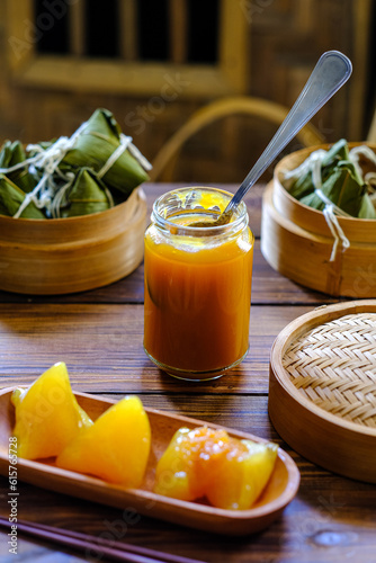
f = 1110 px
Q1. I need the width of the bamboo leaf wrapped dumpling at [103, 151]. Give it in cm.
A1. 5.7 centimetres

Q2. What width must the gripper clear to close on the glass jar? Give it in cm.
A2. 6.3 centimetres

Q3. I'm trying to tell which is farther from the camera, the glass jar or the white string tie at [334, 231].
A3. The white string tie

